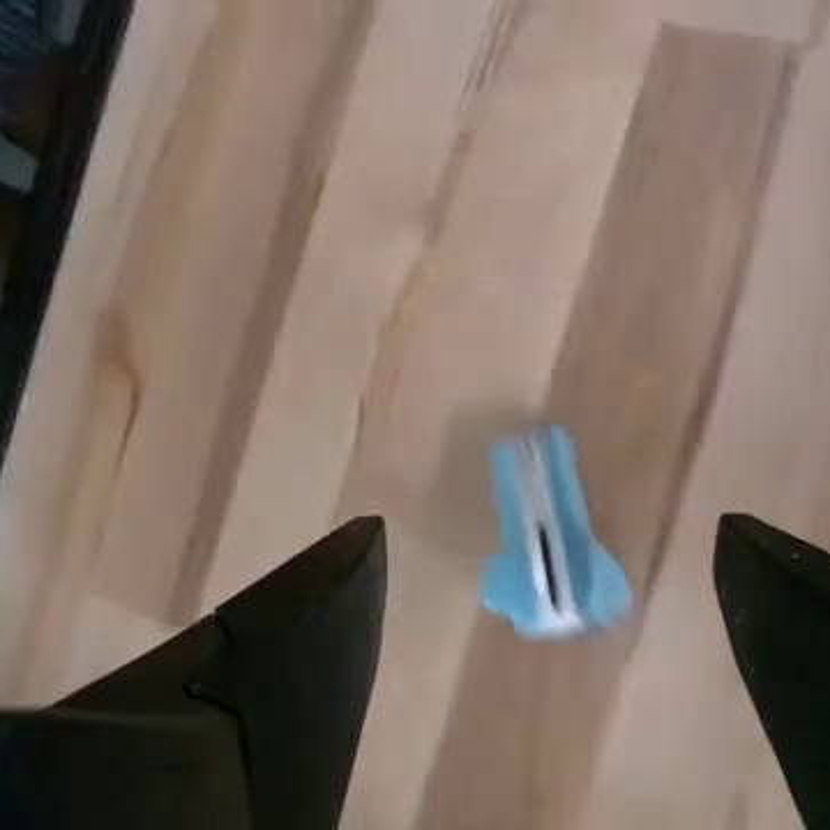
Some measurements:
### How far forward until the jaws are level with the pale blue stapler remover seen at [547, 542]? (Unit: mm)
78

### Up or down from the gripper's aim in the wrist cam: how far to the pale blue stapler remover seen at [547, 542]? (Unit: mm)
down: 46

